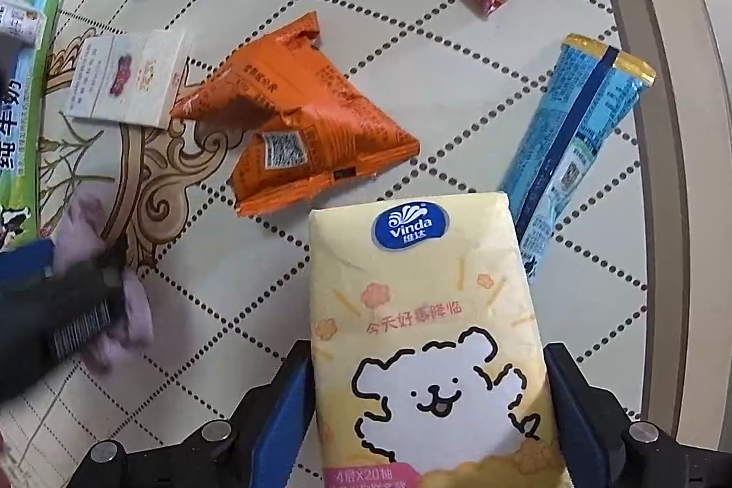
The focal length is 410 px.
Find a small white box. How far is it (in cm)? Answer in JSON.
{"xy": [130, 82], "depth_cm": 18.0}
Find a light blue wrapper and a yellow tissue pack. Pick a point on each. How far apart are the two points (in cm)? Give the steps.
Light blue wrapper: at (572, 142), depth ≈ 15.6 cm
Yellow tissue pack: at (432, 349), depth ≈ 9.6 cm
Gap in the image plane ≈ 8.7 cm
Depth gap = 15.6 − 9.6 = 6.0 cm
Straight-line distance = √(gap in the image plane² + depth gap²) = √(8.7² + 6.0²) = 10.6 cm
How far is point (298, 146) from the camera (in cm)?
13.9
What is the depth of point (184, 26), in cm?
18.6
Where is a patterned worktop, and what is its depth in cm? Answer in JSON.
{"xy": [271, 284], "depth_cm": 19.0}
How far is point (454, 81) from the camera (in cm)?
17.6
